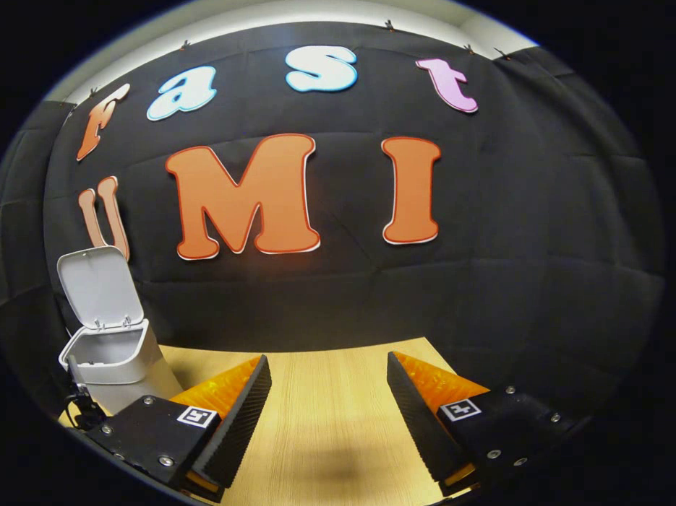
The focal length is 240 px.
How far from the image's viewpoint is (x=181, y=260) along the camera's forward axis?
0.52 metres

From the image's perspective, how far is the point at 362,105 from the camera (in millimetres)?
457

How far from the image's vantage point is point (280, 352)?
663 millimetres

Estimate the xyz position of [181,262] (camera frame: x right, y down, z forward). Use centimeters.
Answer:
(-41.4, 2.6, 52.1)

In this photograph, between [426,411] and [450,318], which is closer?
[426,411]

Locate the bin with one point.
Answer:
[112, 361]

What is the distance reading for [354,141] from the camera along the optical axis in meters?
0.49

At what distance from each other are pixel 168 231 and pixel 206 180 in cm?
18.7

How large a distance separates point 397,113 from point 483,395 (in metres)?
0.62

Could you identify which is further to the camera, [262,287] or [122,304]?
[262,287]

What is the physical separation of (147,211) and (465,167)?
34.53 inches

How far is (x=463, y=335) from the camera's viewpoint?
2.398 ft

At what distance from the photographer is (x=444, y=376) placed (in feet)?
0.33

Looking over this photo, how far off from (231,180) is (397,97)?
478mm

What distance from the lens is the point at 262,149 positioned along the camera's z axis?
0.46m

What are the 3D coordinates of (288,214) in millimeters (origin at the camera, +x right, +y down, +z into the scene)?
(-113, -100, 517)

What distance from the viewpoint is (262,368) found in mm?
121

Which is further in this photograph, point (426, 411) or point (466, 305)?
point (466, 305)
